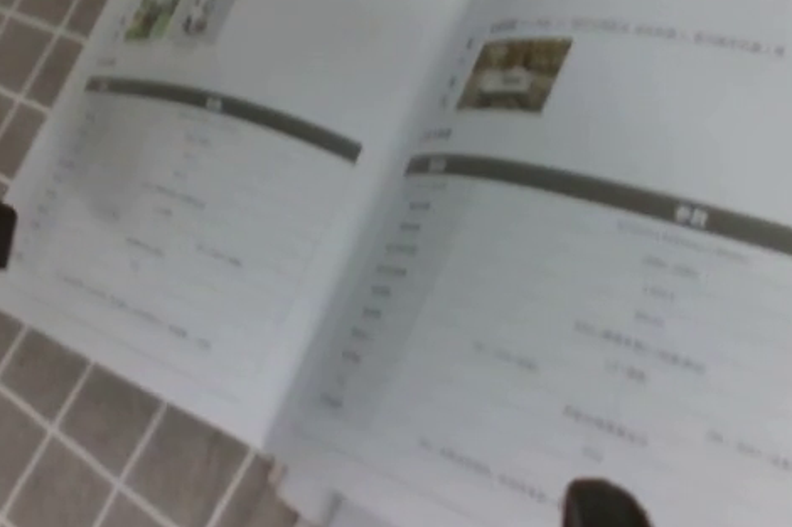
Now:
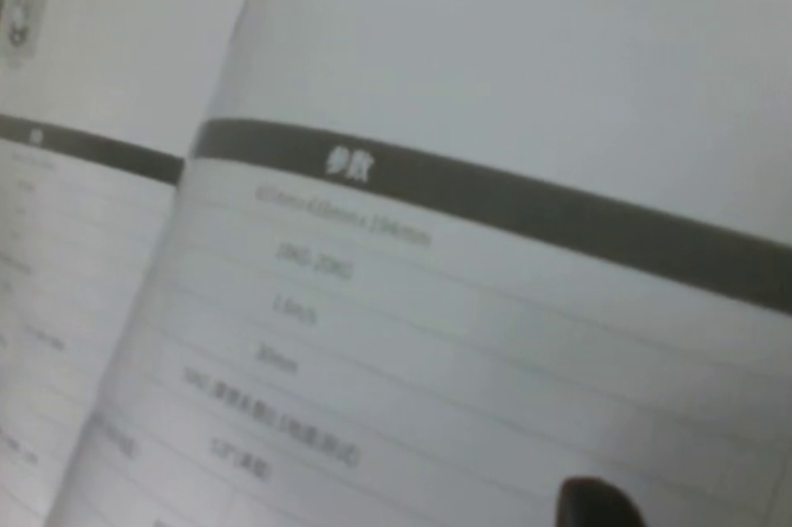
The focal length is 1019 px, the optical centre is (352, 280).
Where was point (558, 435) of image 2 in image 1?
[682, 286]
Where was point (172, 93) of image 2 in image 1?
[354, 83]
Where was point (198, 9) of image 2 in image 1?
[377, 27]
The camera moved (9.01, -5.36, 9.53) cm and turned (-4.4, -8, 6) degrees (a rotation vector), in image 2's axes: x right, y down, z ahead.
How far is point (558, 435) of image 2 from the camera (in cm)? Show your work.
Match in image 1: (682, 286)
Lens distortion: small
With the camera's turn undone = (682, 286) rotated by (4.4, 8, -6) degrees = (844, 161)
Disparity in x = 844 - 558 = 286 px
Pixels from centre = 844 - 352 = 492 px
Depth = (focal length · move right - pixels from centre · move ahead) / disparity = (1019 · 9.01 - 492 · 9.53) / 286 = (9181.19 - 4688.76) / 286 = 4492.43 / 286 = 15.7 cm
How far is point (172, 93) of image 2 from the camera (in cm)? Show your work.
Match in image 1: (354, 83)
Lens distortion: small
With the camera's turn undone = (354, 83) rotated by (4.4, 8, -6) degrees = (473, -8)
Disparity in x = 473 - 172 = 301 px
Pixels from centre = 473 - 352 = 121 px
Depth = (focal length · move right - pixels from centre · move ahead) / disparity = (1019 · 9.01 - 121 · 9.53) / 301 = (9181.19 - 1153.13) / 301 = 8028.06 / 301 = 26.7 cm
